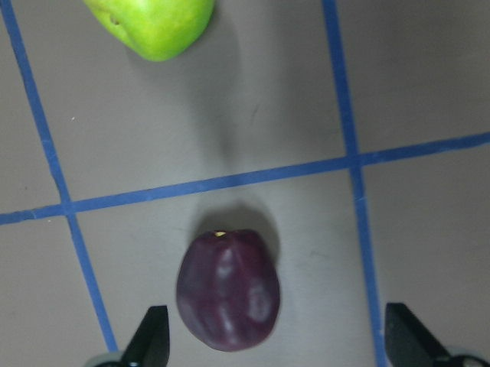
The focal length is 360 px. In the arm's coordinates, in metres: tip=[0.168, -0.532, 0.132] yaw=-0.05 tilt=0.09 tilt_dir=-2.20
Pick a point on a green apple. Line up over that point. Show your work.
Green apple: pixel (157, 28)
Where the gripper would land: (271, 223)
Gap right in the picture ≈ -0.068 m
Gap up in the picture ≈ 0.140 m
Picture right, in the arm's axes = (cos(yaw), sin(yaw)) = (cos(-0.05), sin(-0.05)) = (0.999, -0.050)
Picture up, in the arm's axes = (-sin(yaw), cos(yaw)) = (0.050, 0.999)
Move = gap right × picture right + gap up × picture up = -0.068 × (0.999, -0.050) + 0.140 × (0.050, 0.999) = (-0.061, 0.143) m
New position = tip + move = (0.168, -0.532) + (-0.061, 0.143) = (0.107, -0.389) m
Length of the move = √((-0.061)² + 0.143²) = 0.155 m
Already lined up (within 0.02 m)? 0.155 ≥ 0.02, so no
